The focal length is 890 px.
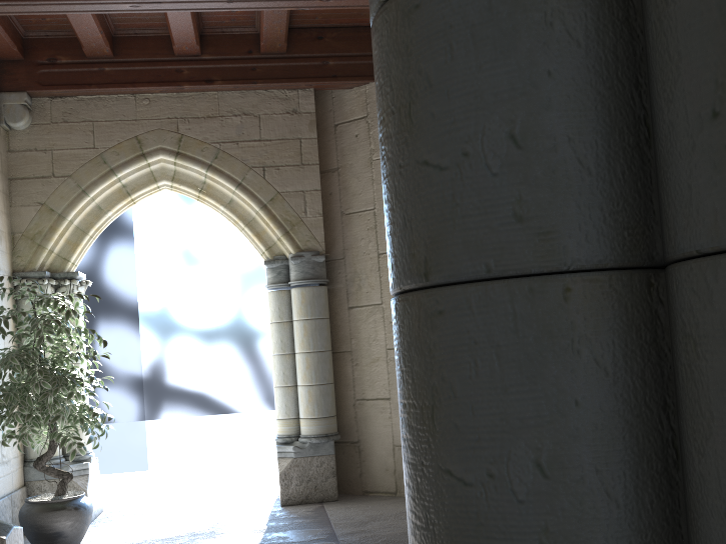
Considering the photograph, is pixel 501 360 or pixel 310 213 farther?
pixel 310 213

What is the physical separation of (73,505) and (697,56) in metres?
5.02

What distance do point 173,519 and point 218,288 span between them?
2648mm

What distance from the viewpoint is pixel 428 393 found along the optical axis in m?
0.67

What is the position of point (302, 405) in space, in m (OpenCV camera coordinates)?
(-0.42, 0.94, 6.22)

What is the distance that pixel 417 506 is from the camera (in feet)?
2.26

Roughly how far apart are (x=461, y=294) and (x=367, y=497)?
5776mm

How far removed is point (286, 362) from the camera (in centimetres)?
635

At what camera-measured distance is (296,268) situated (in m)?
6.29

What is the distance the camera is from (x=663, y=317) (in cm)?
63

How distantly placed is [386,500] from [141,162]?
2889 mm

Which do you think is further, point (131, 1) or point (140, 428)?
point (140, 428)

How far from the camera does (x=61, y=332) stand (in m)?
5.15

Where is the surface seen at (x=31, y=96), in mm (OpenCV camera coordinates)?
(-2261, -1196, 6158)

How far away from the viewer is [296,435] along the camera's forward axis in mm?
6293

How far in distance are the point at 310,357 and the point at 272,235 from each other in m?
0.92

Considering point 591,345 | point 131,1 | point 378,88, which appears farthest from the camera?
point 131,1

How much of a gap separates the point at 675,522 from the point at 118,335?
303 inches

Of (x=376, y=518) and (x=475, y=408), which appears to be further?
(x=376, y=518)

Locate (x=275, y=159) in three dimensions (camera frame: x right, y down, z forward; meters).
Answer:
(-0.62, -0.80, 6.35)

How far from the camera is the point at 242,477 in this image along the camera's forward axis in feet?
25.6

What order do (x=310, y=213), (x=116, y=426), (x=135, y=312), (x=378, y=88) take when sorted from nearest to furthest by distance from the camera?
(x=378, y=88) < (x=310, y=213) < (x=135, y=312) < (x=116, y=426)

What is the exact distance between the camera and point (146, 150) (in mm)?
6250
